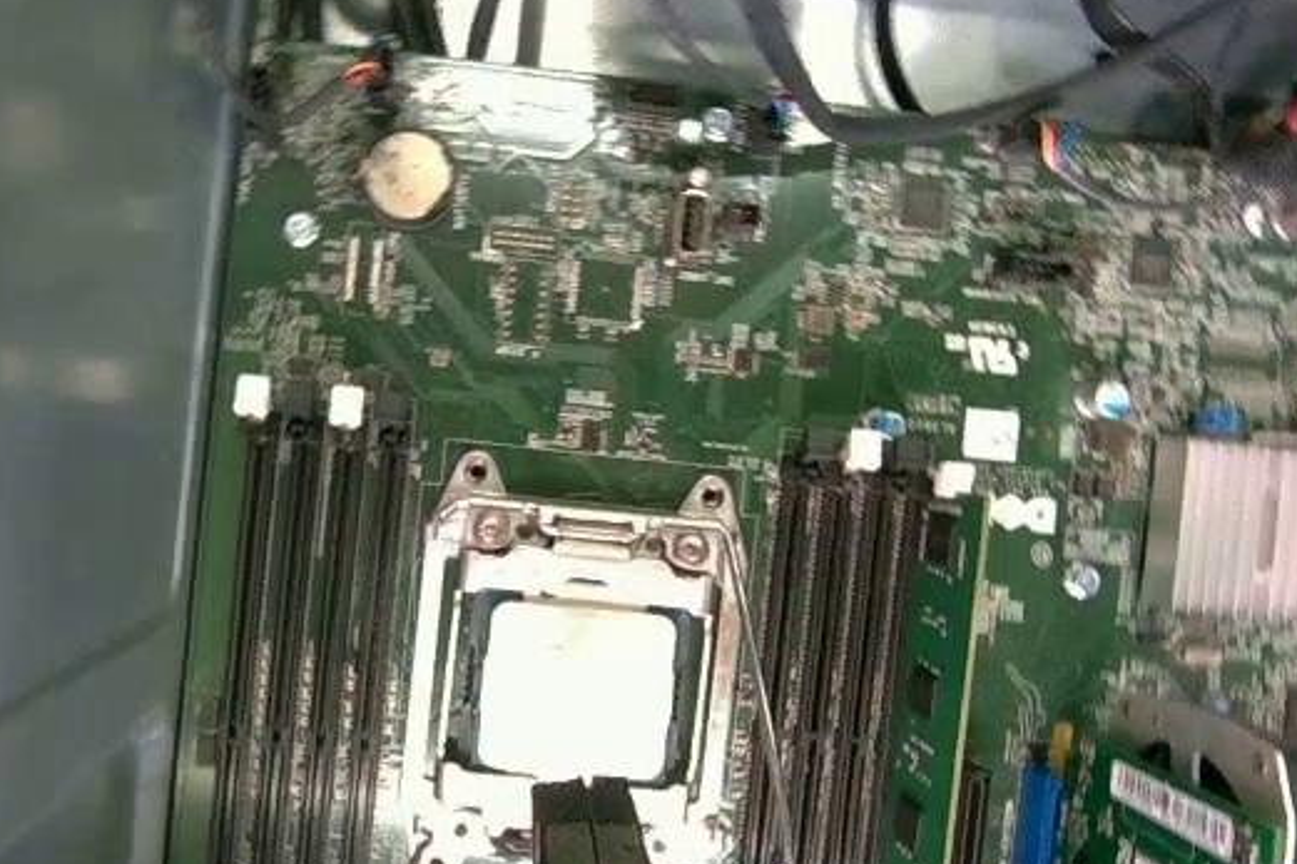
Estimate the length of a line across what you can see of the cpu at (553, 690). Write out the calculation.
True size ≈ 4.5 cm
Opposite edges: (479, 684), (675, 701)
Size in pixels = sqrt((675 - 479)^2 + (701 - 684)^2) = 197 px
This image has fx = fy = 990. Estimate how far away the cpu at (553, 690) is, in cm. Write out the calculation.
Depth = focal length * true size / size in pixels = 990 * 4.5 / 197 = 22.6 cm
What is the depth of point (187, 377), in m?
0.219
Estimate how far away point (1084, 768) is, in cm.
21.9
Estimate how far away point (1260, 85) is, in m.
0.243
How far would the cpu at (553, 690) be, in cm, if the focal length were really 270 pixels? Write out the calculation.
Depth = focal length * true size / size in pixels = 270 * 4.5 / 197 = 6.2 cm
